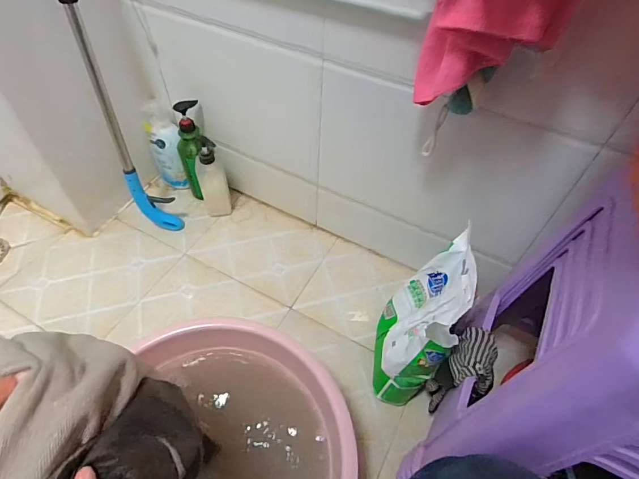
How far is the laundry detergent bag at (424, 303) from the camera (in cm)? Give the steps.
Edge pixels: (472, 253), (373, 391)
Real size ≈ 29.7 cm
Size in the image = sqrt((472 - 373)^2 + (391 - 253)^2) = 170 px
Focal length ≈ 400 px
Depth = focal length * real size / size in the image = 400 * 29.7 / 170 = 69.9 cm
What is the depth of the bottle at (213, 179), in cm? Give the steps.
Edge pixels: (206, 142), (224, 215)
Real size ≈ 18.5 cm
Size in the image = sqrt((224 - 206)^2 + (215 - 142)^2) = 75 px
Depth = focal length * real size / size in the image = 400 * 18.5 / 75 = 98.7 cm
